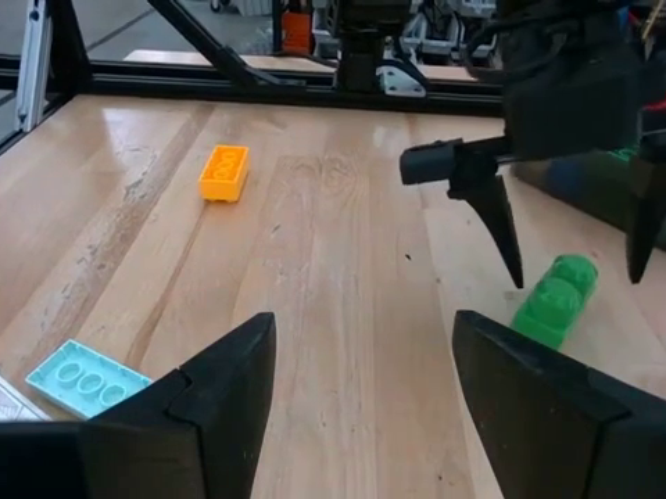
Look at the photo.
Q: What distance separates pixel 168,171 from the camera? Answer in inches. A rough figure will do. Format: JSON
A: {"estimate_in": 17}
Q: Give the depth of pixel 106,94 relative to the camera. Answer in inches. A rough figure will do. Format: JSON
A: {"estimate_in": 22}
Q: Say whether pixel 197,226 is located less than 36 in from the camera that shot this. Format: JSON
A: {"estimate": true}
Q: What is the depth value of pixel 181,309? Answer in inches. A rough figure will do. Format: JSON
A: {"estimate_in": 12}
